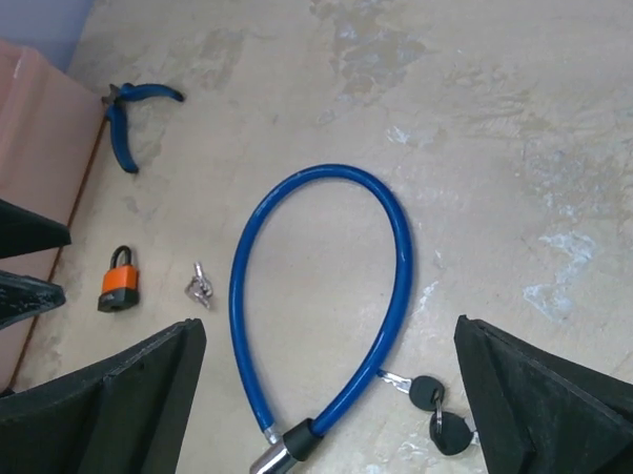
**From the camera's view, if the gripper moved a little rightward, would the space between it and the padlock get larger or smaller?**
larger

**Dragging both straight at the camera, does the padlock reach it before the small black-headed key at (450,434)?**
no

**If someone slid the padlock farther out on the gripper's same side, would it move right or left as seen by the camera?**
left

**With one ping from a sonar on the camera, would it pick up the echo off the padlock before the one off the small black-headed key at (450,434)?**
no

